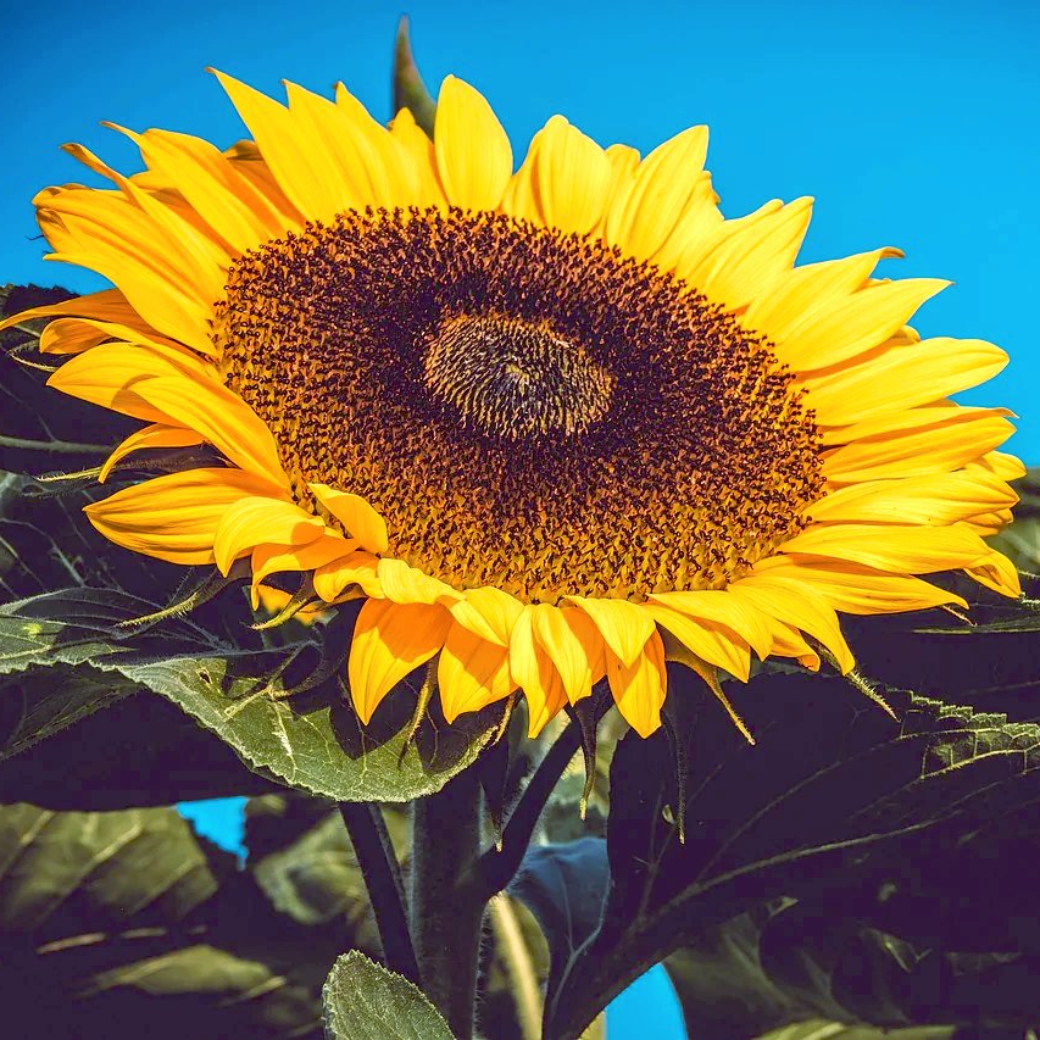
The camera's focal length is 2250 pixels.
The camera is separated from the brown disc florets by 55.3 cm.
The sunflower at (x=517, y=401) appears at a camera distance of 55.2 cm.
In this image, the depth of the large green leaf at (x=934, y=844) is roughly 55.8 cm.
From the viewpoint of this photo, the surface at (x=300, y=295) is 54.8 cm away.
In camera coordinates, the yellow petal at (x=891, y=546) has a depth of 51.5 cm.
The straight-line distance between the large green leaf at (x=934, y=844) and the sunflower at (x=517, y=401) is 15.0 cm.
